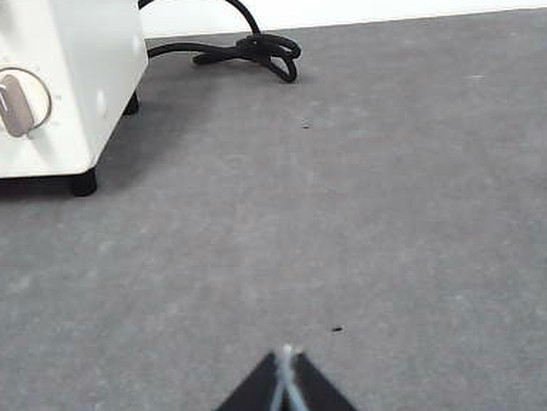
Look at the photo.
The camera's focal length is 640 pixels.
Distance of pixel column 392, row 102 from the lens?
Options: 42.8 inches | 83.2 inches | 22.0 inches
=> 22.0 inches
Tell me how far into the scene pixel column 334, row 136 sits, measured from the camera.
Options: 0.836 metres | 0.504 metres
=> 0.504 metres
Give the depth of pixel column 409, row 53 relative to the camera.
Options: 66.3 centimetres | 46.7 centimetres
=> 66.3 centimetres
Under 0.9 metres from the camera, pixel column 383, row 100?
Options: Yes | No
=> Yes
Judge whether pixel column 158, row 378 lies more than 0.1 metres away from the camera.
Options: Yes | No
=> Yes
